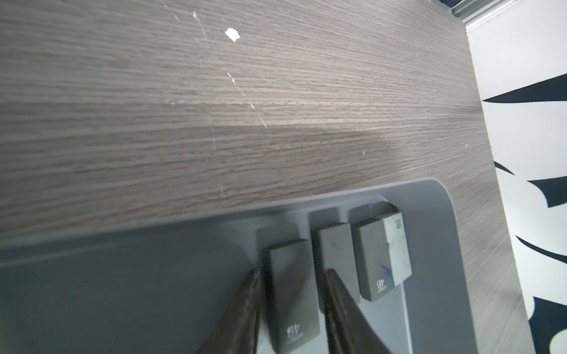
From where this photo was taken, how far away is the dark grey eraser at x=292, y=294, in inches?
3.6 in
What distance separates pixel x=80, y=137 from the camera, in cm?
7.3 cm
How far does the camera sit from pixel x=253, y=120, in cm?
11.0 cm
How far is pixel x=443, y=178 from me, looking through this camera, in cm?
22.3 cm
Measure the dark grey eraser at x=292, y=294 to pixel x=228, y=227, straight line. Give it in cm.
4.2 cm
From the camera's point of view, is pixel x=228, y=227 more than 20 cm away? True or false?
False
